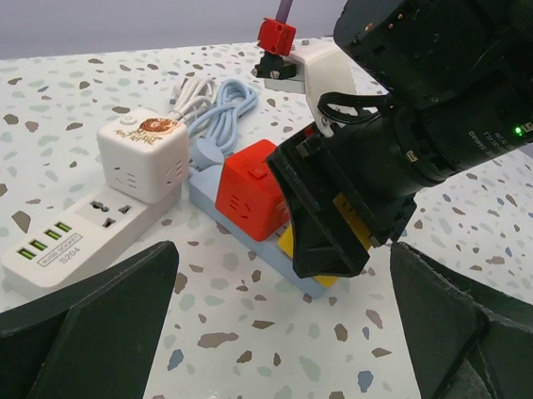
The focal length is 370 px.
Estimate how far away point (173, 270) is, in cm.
14.4
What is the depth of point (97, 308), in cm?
8.9
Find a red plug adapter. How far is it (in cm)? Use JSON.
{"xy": [250, 195], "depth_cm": 30.7}
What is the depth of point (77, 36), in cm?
54.6
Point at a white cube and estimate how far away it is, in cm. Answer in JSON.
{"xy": [144, 145], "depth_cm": 29.0}
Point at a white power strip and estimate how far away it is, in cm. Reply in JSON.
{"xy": [92, 232], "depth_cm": 29.2}
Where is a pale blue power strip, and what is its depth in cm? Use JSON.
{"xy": [203, 181], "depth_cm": 37.1}
